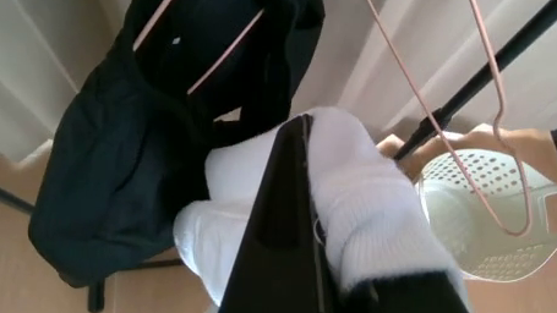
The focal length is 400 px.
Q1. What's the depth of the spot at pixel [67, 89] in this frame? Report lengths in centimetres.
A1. Roughly 97.3 centimetres from the viewpoint.

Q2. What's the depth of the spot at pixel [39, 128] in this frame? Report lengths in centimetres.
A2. Roughly 117.7 centimetres from the viewpoint.

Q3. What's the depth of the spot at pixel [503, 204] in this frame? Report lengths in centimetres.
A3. Roughly 131.8 centimetres from the viewpoint.

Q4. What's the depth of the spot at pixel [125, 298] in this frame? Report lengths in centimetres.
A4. Roughly 128.2 centimetres from the viewpoint.

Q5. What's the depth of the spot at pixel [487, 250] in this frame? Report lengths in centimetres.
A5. Roughly 133.7 centimetres from the viewpoint.

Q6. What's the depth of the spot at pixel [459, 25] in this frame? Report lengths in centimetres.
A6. Roughly 86.1 centimetres from the viewpoint.

